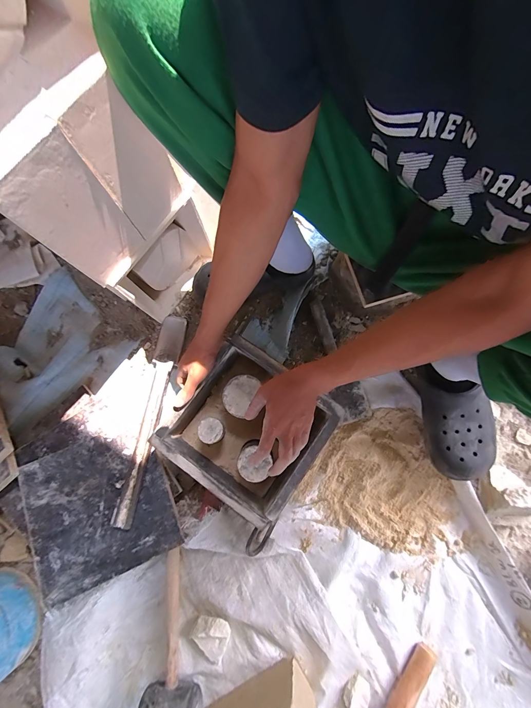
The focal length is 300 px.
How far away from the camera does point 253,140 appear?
276mm

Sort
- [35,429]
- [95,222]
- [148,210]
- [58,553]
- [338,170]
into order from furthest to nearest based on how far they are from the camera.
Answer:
1. [35,429]
2. [58,553]
3. [148,210]
4. [95,222]
5. [338,170]

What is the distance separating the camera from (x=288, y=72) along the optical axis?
226 mm

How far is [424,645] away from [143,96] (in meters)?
0.877

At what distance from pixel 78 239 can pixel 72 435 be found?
1.312 feet

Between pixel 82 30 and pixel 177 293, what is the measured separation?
41.9cm

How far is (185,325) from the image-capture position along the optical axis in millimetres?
655

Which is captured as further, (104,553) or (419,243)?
(104,553)

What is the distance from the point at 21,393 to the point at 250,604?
0.614m

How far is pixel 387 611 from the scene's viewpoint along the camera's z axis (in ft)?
1.713

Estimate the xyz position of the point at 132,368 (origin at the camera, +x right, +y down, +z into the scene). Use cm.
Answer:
(-28.8, 3.2, 64.3)

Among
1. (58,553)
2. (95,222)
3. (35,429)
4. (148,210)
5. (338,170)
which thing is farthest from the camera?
(35,429)

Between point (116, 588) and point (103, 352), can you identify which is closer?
point (116, 588)

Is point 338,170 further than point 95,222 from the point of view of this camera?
No

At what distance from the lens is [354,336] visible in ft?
2.144

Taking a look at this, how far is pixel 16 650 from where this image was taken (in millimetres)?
497

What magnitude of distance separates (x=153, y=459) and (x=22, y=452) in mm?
249

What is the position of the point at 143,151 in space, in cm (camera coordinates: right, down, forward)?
(-16.1, -26.6, 38.9)

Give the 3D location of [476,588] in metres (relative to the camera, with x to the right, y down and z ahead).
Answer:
(0.382, 0.425, 0.536)

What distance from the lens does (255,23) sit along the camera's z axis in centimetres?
20.6

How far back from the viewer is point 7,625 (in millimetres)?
495

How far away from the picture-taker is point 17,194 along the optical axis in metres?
0.294

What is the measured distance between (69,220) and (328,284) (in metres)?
0.500
